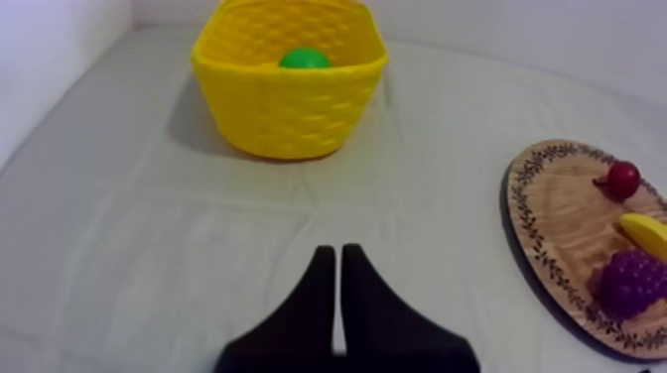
* **sensor-to-spot at <521, 134> distance:** 50.0 centimeters
* **excess range of the spot at <320, 172> relative to the spot at <126, 224>:** 7.8 centimeters
* **nearer of the spot at <214, 98> and the spot at <506, 78>:** the spot at <214, 98>
* **true distance the spot at <521, 134> to the spot at <320, 172>:** 30.5 centimeters
* **the spot at <176, 119> to the spot at <493, 335> dist:** 42.7 centimeters
* **depth of the spot at <493, 335>:** 28.5 centimeters
* **the spot at <176, 119> depth estimate:** 45.0 centimeters
